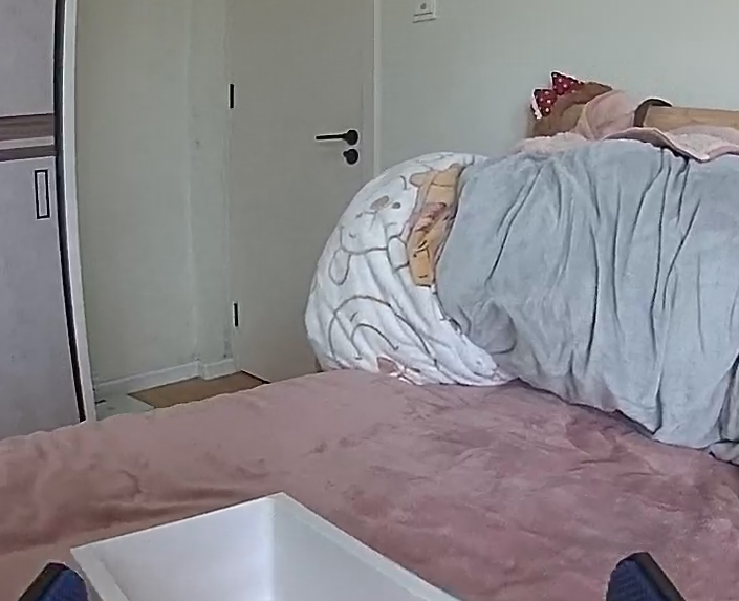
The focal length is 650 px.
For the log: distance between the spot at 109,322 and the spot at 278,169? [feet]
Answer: 2.9 feet
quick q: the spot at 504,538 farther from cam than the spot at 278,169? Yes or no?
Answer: no
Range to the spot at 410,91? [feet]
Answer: 6.3 feet
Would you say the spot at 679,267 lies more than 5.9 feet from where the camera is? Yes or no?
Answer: no
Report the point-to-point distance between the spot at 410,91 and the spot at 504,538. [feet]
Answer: 5.2 feet
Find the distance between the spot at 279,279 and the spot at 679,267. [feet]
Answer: 6.1 feet
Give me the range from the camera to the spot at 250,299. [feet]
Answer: 8.8 feet
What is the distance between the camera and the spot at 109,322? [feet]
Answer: 7.9 feet
